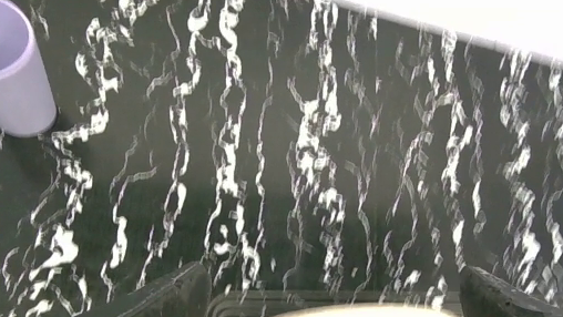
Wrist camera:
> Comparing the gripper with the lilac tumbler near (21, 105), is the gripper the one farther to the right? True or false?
true
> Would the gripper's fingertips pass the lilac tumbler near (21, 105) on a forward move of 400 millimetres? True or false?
true
